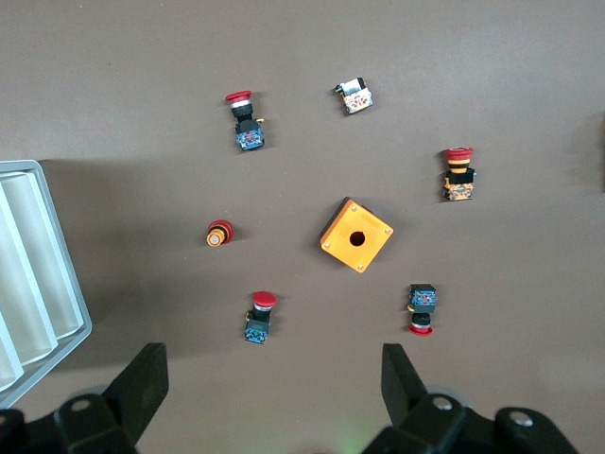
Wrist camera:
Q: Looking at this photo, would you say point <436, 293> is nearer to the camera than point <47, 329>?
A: Nope
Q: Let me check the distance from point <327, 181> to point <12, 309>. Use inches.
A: 18.2 inches
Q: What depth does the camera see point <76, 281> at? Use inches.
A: 22.8 inches
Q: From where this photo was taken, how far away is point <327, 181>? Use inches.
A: 21.8 inches
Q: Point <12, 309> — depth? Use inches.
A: 18.9 inches
